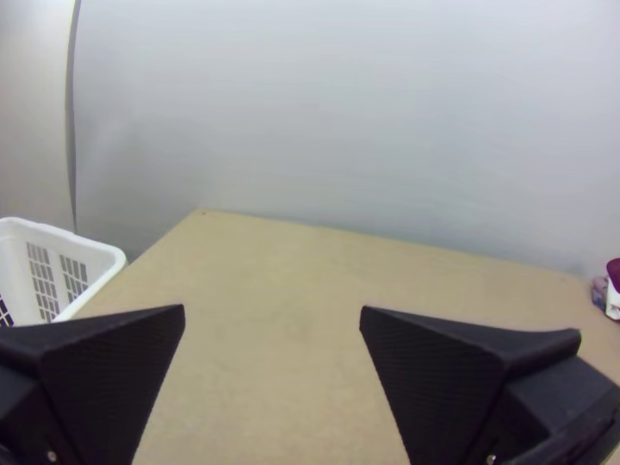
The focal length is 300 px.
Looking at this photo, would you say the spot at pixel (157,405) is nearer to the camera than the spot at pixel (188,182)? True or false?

True

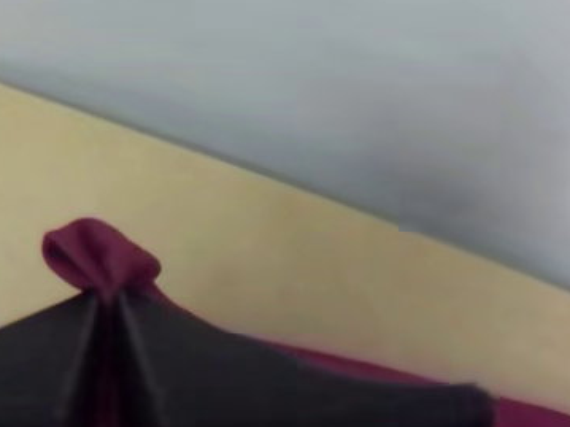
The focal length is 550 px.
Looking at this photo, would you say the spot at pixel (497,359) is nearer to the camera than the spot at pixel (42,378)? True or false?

False

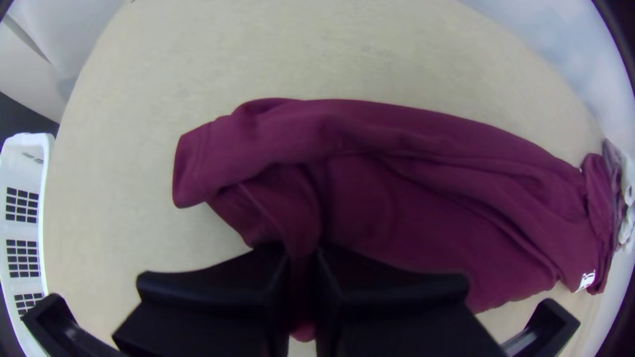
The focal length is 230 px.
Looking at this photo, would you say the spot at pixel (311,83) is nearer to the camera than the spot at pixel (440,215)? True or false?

False

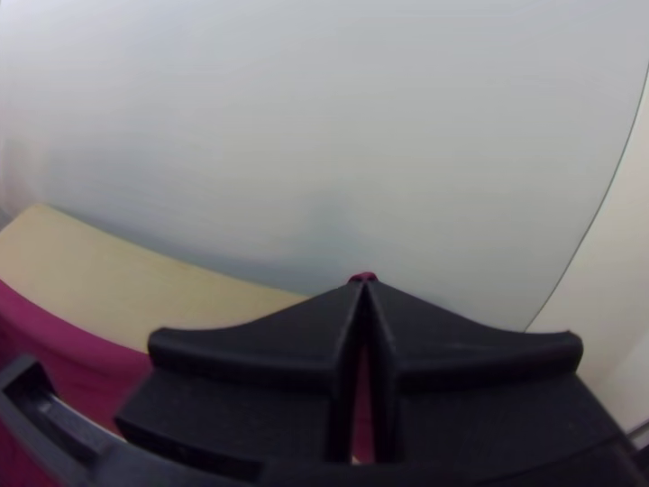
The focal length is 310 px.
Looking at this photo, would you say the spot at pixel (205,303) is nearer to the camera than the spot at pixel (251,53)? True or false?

False

